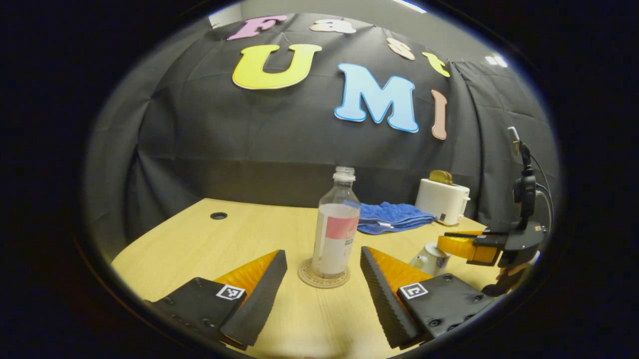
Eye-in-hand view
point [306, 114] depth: 505 millimetres.
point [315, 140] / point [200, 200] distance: 540 millimetres.
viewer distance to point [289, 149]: 521 millimetres.
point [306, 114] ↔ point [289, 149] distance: 151 millimetres.
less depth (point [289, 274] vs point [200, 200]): Point [289, 274].
